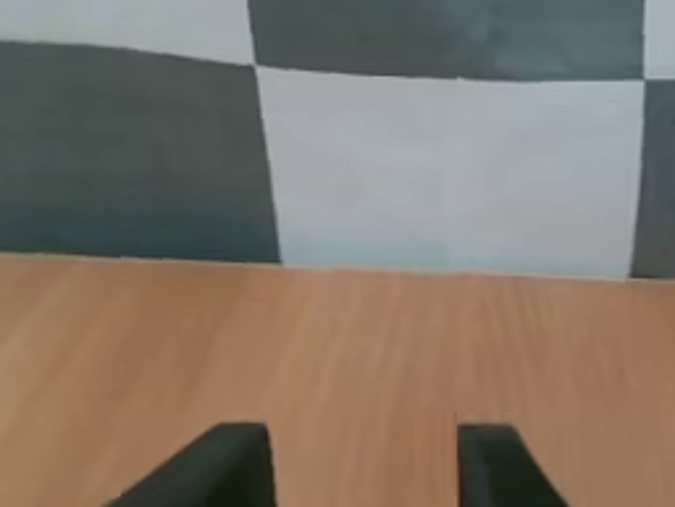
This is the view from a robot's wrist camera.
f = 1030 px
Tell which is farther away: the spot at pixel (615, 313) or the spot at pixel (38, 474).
The spot at pixel (615, 313).
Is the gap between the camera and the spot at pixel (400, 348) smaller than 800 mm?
Yes.
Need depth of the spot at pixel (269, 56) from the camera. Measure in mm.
Roughly 401 mm.
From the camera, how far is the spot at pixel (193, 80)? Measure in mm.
Roughly 412 mm.
